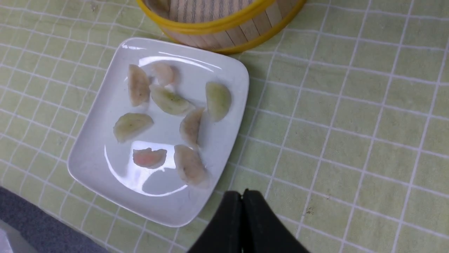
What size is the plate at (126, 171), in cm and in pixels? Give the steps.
Actual size ≈ 24.4 cm
Opposite edges: (126, 208), (197, 48)
Size in the image = √((197 − 126)² + (208 − 48)²) = 175 px
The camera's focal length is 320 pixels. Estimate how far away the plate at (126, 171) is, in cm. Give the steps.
Depth = focal length × actual size / size in the image = 320 × 24.4 / 175 = 44.6 cm
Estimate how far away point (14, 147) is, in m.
0.56
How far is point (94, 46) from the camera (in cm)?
56.4
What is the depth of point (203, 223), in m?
0.40
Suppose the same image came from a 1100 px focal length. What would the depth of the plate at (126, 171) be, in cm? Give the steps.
Depth = focal length × actual size / size in the image = 1100 × 24.4 / 175 = 153.4 cm
